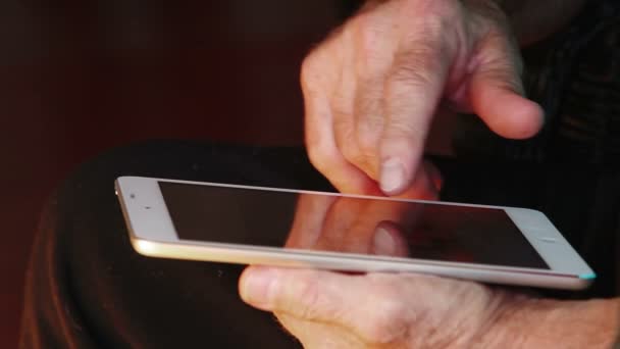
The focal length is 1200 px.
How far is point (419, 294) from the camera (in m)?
0.480
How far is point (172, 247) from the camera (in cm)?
47.7
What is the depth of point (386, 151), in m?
0.514
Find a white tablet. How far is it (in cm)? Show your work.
Position in the image: (349, 234)
Endpoints: (124, 209), (581, 258)
Span in pixels = √((581 − 124)² + (258 − 209)²) = 460 px
Actual span ≈ 19.7 cm
Depth = focal length × actual span / span in pixels = 1200 × 19.7 / 460 = 51.4 cm
